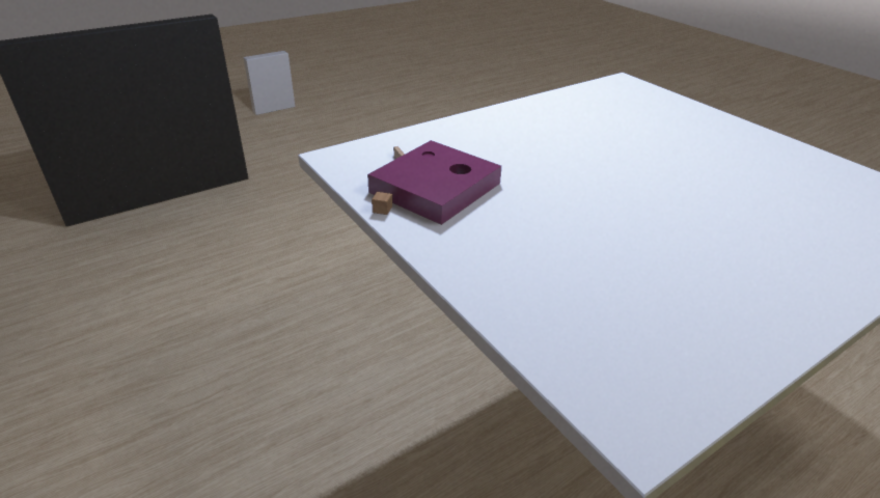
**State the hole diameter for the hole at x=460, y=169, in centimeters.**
approximately 4.2 centimeters

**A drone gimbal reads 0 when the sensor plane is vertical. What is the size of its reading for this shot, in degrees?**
approximately 36°

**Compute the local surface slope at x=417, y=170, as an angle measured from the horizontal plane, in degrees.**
approximately 0°

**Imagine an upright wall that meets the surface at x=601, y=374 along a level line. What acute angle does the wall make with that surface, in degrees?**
approximately 90°

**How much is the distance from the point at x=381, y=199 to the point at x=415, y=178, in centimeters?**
approximately 8.3 centimeters

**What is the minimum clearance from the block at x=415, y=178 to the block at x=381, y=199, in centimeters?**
approximately 1.0 centimeters

